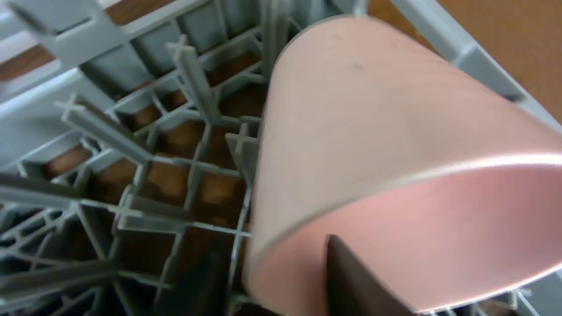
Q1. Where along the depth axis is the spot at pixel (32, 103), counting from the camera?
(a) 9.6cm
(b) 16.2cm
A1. b

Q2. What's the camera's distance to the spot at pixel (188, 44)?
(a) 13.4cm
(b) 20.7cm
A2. b

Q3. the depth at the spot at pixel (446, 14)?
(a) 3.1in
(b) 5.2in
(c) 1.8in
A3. b

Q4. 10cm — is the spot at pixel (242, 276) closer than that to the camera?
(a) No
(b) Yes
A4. a

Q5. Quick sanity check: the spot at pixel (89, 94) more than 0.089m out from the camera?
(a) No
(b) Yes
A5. b

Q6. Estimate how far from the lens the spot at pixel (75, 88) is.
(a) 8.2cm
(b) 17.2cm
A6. b

